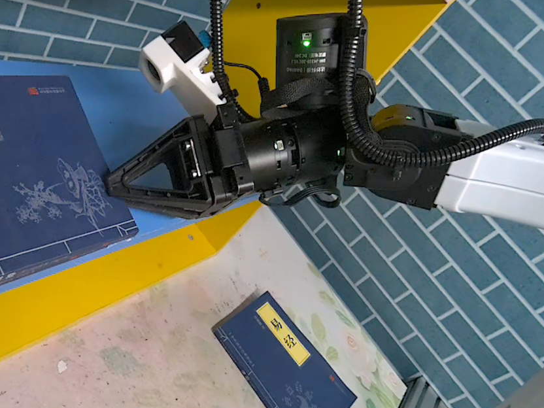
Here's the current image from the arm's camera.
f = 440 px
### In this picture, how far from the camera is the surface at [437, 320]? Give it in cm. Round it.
84

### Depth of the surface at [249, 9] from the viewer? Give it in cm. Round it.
57

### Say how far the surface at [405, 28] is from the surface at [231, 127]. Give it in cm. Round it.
26

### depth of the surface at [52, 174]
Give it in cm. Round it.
29

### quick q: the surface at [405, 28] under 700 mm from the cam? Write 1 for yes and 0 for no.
1

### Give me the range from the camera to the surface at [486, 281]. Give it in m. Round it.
0.79

